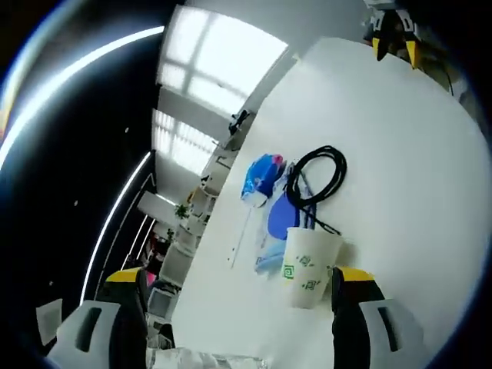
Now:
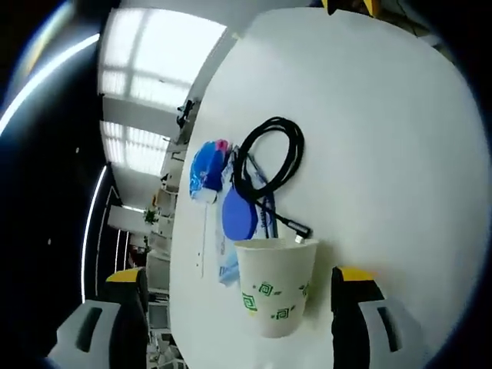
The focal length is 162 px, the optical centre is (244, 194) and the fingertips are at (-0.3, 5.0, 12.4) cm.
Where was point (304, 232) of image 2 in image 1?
[335, 233]
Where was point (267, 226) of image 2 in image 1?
[307, 228]
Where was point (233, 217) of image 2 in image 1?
[279, 218]
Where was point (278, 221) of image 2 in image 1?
[317, 224]
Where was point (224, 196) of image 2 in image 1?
[274, 201]
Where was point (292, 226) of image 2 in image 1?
[327, 229]
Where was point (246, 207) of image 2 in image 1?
[292, 211]
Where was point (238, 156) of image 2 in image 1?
[293, 171]
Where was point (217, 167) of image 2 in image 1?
[271, 177]
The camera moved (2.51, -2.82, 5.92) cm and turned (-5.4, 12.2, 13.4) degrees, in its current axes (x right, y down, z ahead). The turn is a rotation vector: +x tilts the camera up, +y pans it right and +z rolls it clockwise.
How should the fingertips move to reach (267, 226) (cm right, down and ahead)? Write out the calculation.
In image 1: (307, 228)
Lens distortion: small
Without the rotation = (307, 228) rotated by (5.4, -12.2, -13.4) degrees = (273, 200)
Disparity in y = 200 - 226 = -26 px
Pixels from centre = 200 - 194 = 6 px
Depth = (focal length * move down - pixels from centre * move ahead) / disparity = (162 * (-2.82) - 6 * 5.92) / (-26) = (-456.84 - 35.52) / (-26) = -492.36 / (-26) = 18.9 cm
Right of the camera = (x - centre x) * depth / focal length = (267 - 244) * 18.9 / 162 = 2.7 cm
Down from the camera = (y - centre y) * depth / focal length = (226 - 194) * 18.9 / 162 = 3.7 cm
Offset = (right, down, depth) - fingertips = (2.7, 3.7, 18.9) - (-0.3, 5.0, 12.4) = (3.0, -1.3, 6.5) cm
If I closed now, would that point be between the fingertips? no
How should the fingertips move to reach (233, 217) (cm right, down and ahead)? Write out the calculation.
In image 1: (279, 218)
Lens distortion: small
Without the rotation = (279, 218) rotated by (5.4, -12.2, -13.4) degrees = (247, 198)
Disparity in y = 198 - 217 = -19 px
Pixels from centre = 198 - 194 = 4 px
Depth = (focal length * move down - pixels from centre * move ahead) / disparity = (162 * (-2.82) - 4 * 5.92) / (-19) = (-456.84 - 23.68) / (-19) = -480.52 / (-19) = 25.3 cm
Right of the camera = (x - centre x) * depth / focal length = (233 - 244) * 25.3 / 162 = -1.7 cm
Down from the camera = (y - centre y) * depth / focal length = (217 - 194) * 25.3 / 162 = 3.6 cm
Offset = (right, down, depth) - fingertips = (-1.7, 3.6, 25.3) - (-0.3, 5.0, 12.4) = (-1.4, -1.4, 12.9) cm
If I closed now, would that point be between the fingertips? no
